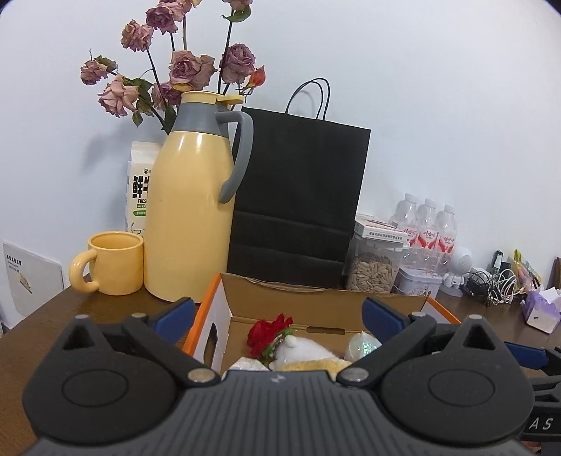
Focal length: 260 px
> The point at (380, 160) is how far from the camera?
Approx. 0.568m.
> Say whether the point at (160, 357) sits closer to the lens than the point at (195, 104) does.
Yes.
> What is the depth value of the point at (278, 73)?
Approx. 0.520m.
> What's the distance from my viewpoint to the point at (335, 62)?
Approx. 0.512m.
